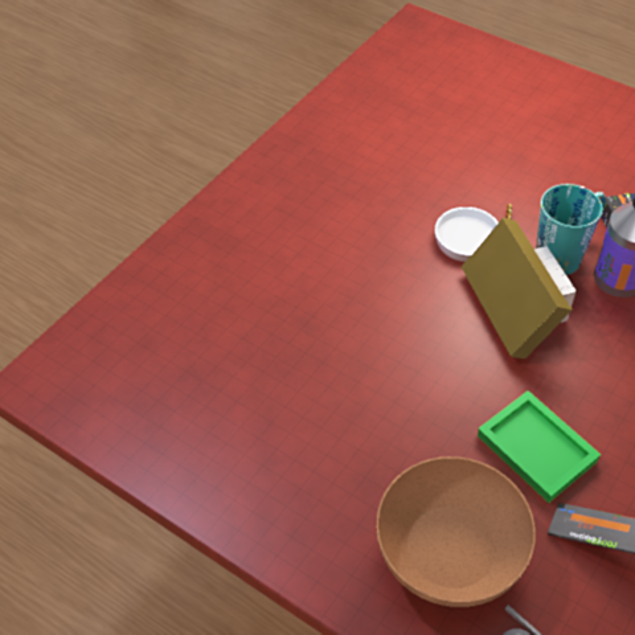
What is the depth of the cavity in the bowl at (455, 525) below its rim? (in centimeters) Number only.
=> 4.9
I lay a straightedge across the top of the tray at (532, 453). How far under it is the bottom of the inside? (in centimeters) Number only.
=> 0.8
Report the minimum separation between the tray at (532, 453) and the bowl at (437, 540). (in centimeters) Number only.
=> 4.9
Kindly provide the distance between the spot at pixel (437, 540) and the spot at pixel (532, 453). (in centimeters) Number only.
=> 16.0
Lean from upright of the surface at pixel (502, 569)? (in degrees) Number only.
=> 53
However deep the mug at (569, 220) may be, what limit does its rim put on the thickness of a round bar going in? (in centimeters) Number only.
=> 7.5
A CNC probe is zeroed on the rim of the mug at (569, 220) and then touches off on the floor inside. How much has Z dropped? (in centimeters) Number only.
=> 9.4
